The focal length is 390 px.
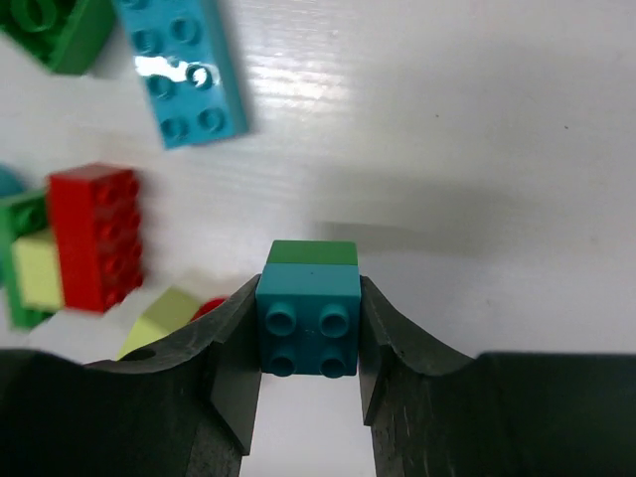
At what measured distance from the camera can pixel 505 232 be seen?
0.173 meters

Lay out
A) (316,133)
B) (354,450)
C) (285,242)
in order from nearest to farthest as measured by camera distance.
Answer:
1. (285,242)
2. (316,133)
3. (354,450)

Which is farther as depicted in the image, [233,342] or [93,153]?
[93,153]

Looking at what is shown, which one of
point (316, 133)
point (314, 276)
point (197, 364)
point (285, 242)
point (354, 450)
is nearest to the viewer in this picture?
point (197, 364)

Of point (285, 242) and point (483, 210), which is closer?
point (285, 242)

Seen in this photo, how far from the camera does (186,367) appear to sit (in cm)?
6.5

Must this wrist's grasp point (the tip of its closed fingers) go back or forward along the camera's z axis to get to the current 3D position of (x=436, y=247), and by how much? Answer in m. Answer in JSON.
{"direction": "forward", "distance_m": 0.029}

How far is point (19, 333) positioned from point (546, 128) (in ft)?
0.959

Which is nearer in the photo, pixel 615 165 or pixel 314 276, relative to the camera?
pixel 314 276

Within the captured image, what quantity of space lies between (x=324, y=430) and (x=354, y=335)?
12.9 cm

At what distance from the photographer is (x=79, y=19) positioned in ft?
0.471

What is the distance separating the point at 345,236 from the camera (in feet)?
0.596

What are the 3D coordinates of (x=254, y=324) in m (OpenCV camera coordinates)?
(-0.022, 0.027, 0.118)

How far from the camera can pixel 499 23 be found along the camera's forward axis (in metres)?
0.147

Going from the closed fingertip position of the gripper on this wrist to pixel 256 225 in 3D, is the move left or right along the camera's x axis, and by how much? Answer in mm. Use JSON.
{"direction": "left", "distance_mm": 27}

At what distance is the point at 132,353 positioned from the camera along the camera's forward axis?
7.8cm

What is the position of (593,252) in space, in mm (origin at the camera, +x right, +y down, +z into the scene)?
(118, 8, 171)

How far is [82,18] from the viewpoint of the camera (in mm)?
144

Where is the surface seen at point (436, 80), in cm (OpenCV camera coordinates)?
(4.4, -6.2, 15.6)

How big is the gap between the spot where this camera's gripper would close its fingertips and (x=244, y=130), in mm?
73

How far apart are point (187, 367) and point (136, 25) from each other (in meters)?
0.136

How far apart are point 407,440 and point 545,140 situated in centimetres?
14.3

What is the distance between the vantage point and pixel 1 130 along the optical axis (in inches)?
7.21

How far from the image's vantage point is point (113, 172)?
0.558 feet

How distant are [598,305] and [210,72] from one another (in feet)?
0.647

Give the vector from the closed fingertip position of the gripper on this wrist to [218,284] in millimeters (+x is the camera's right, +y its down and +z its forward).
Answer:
(-49, 6, 48)

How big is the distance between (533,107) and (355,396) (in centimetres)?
16.4
